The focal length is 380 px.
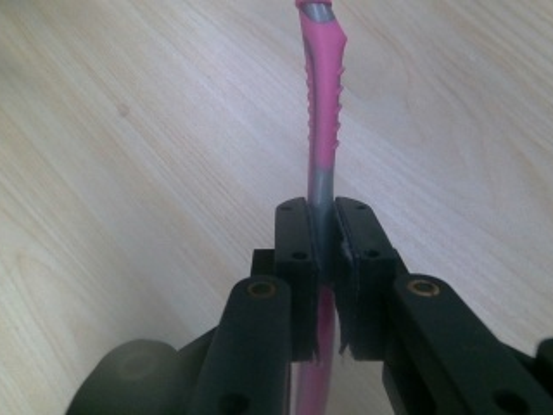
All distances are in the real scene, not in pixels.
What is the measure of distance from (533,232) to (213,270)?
134 millimetres

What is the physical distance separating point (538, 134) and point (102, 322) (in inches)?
8.06

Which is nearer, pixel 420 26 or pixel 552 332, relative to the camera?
pixel 552 332

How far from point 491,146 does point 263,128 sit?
0.326ft

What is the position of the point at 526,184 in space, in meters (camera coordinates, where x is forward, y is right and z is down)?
(0.153, 0.104, -0.010)

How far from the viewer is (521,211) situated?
15.1cm

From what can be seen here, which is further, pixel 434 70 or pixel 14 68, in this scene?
pixel 14 68

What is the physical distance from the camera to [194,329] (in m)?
0.16

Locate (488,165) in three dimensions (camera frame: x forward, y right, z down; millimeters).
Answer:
(156, 90, -18)

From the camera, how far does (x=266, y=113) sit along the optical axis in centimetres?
17.2

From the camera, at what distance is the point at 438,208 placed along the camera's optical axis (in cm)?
15.6

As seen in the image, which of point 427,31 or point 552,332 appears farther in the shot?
point 427,31

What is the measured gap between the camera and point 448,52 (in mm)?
165

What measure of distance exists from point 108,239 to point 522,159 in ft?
0.61

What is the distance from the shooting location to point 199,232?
0.551 ft

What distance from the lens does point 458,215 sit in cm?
15.5

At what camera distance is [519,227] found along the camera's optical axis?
151 millimetres

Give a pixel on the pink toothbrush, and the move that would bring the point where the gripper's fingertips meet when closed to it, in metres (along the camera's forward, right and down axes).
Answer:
(320, 111), offset (-0.030, -0.003, -0.027)
